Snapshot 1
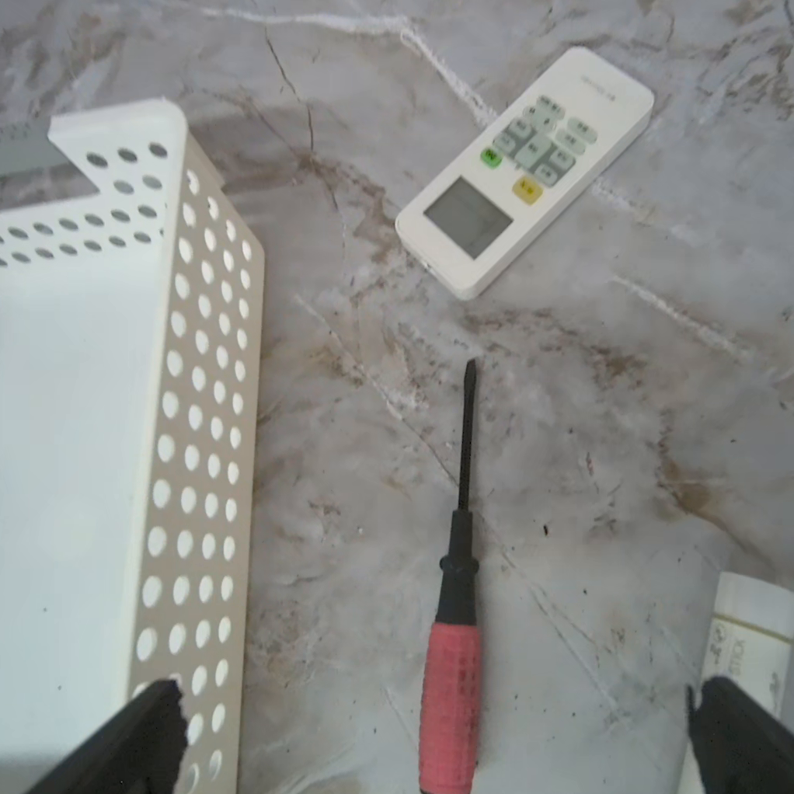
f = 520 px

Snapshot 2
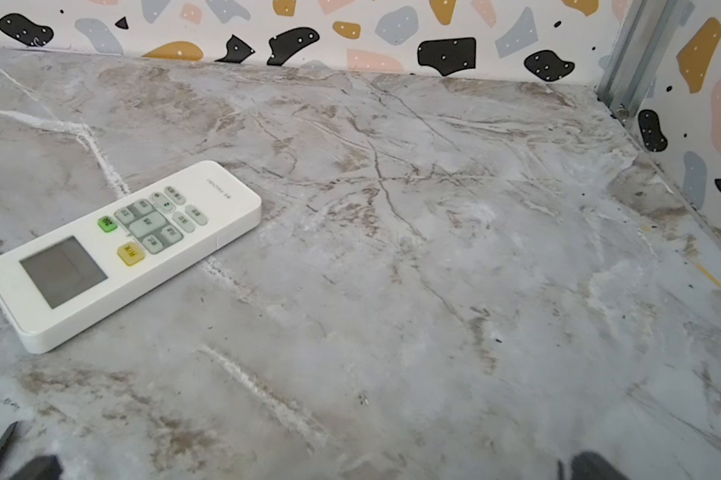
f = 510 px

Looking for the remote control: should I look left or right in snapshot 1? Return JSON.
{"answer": "right"}
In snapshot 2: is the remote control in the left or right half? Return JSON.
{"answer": "left"}
